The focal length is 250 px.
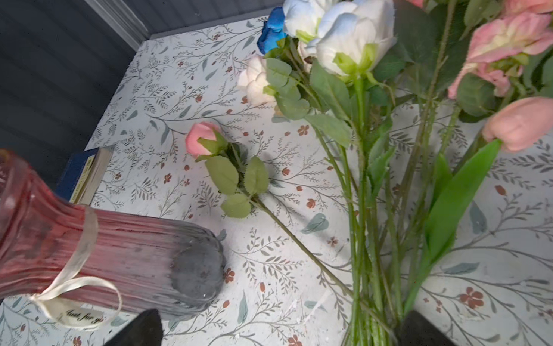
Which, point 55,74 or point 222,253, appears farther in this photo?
point 55,74

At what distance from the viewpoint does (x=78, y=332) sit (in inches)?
14.22

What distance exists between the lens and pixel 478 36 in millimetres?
222

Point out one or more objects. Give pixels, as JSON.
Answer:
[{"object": "small tag", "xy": [85, 317]}, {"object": "pink vase", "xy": [33, 234]}, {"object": "ribbon", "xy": [80, 251]}]

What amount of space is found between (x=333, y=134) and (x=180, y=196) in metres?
0.262

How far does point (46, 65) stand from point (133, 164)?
0.308 metres

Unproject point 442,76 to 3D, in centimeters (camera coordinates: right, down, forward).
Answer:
(15.9, -8.6, 23.9)

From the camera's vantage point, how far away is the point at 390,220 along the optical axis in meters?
0.225

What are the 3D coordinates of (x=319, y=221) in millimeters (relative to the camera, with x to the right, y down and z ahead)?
(50, 53, 285)

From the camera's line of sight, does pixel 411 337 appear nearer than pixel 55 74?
Yes

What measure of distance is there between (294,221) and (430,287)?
14.6cm

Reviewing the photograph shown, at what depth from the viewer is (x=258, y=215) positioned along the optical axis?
32.1cm

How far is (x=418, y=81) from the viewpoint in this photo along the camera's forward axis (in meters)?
0.255

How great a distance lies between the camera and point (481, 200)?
230mm

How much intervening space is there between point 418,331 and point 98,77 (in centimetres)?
78.2

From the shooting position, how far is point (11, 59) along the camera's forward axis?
0.500m

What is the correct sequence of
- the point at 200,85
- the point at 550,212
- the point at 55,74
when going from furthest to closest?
the point at 55,74
the point at 200,85
the point at 550,212

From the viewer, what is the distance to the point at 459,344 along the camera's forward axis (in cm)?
19.7
